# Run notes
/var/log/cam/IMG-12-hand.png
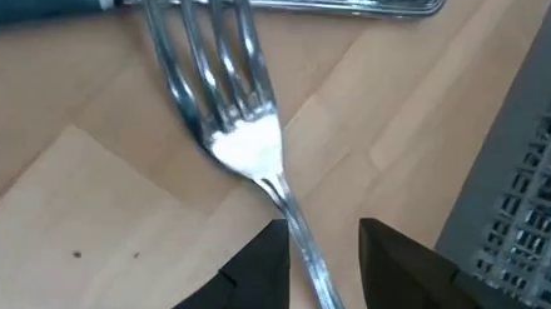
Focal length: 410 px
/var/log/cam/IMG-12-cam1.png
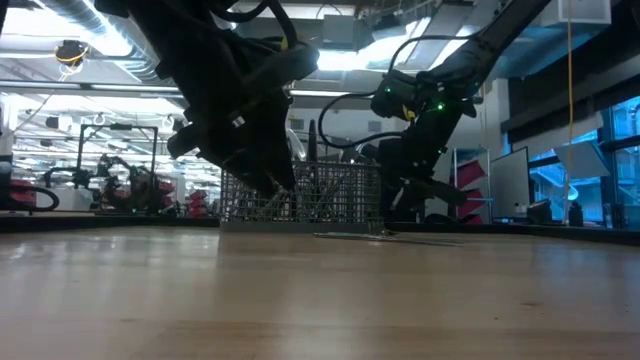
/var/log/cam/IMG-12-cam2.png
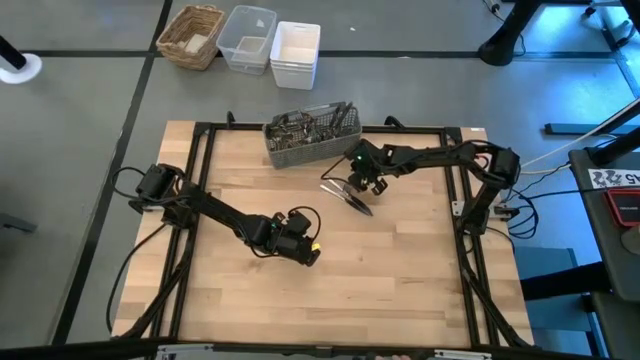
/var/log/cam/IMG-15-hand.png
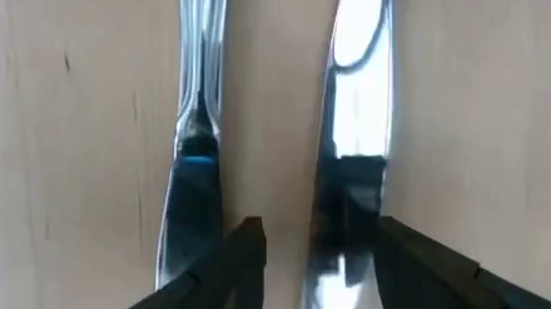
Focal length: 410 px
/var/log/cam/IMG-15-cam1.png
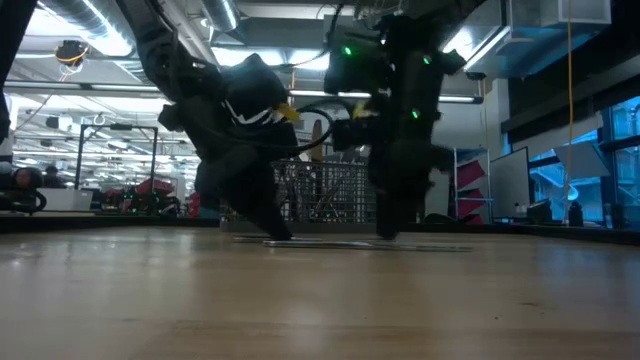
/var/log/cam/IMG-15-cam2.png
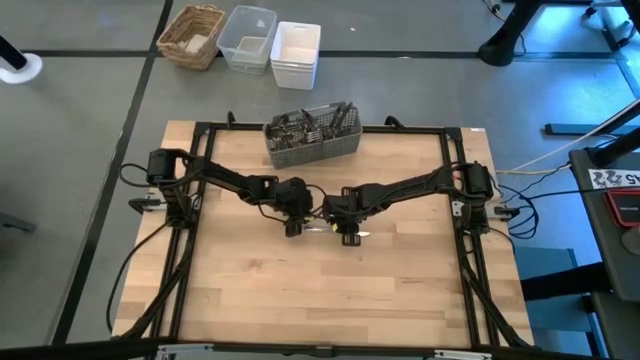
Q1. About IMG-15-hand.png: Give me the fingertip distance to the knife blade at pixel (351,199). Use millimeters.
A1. 14 mm

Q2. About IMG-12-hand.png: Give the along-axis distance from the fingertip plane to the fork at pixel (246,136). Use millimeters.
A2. 22 mm

